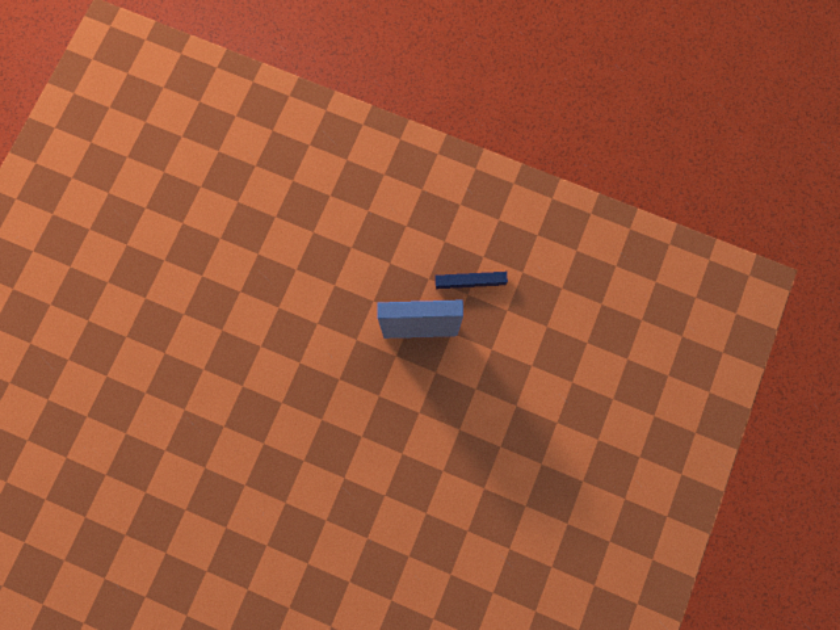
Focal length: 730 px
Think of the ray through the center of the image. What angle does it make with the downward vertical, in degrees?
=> 11
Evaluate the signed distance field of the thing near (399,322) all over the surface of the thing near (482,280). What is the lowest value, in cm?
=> 3.9
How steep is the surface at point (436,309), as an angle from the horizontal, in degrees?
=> 0
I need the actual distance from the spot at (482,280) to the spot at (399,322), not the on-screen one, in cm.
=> 13.8
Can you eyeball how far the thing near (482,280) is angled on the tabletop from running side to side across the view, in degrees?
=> 3
